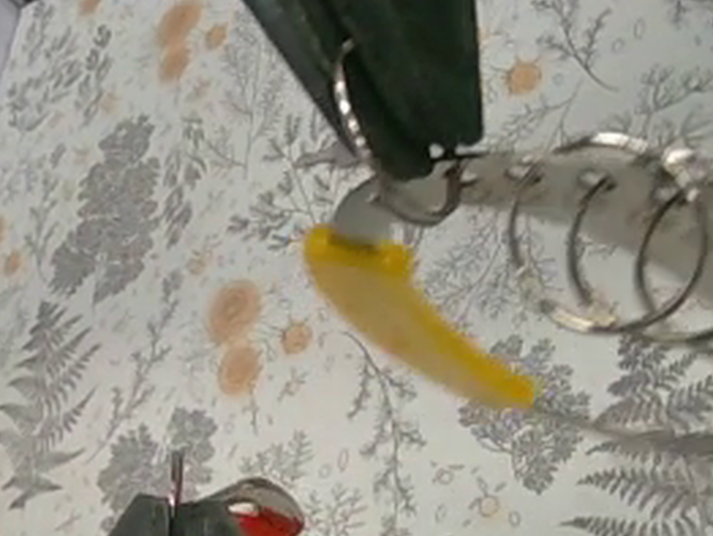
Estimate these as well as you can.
Input: Which one is more in the foreground, the spot at (412, 31) or the spot at (164, 251)?
Output: the spot at (412, 31)
Input: Tell me the distance from the camera to the spot at (390, 74).
Output: 11.9 centimetres
Input: Report the depth value at the spot at (235, 17).
Output: 74.7 centimetres
Input: Looking at this photo, is the spot at (455, 199) farther from the camera than the spot at (273, 77)?
Output: no
